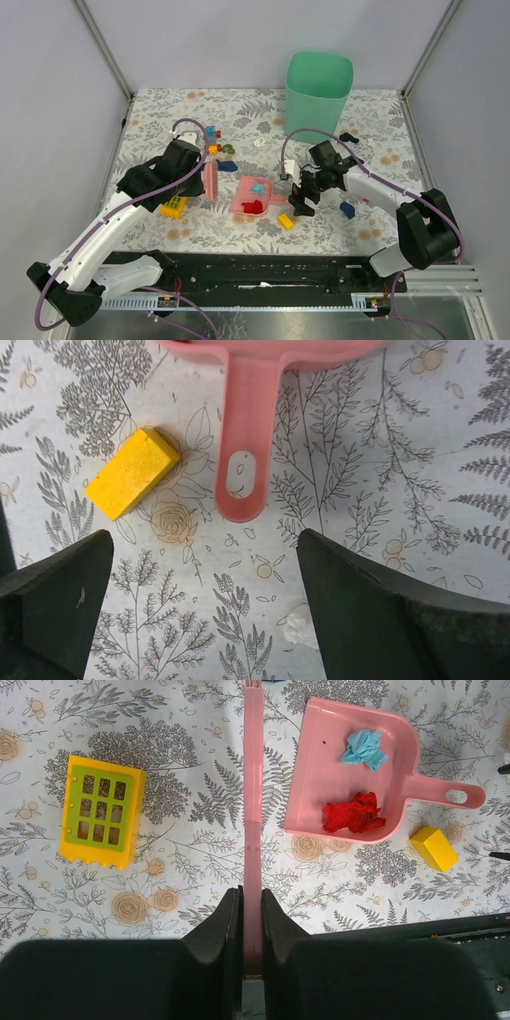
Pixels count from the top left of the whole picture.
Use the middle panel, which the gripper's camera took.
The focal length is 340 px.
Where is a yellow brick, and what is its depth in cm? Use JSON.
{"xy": [132, 472], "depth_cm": 18.5}
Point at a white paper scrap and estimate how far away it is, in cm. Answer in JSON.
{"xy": [298, 626], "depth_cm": 19.8}
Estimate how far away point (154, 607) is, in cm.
22.4
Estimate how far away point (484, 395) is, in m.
0.18
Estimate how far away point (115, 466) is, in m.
0.19
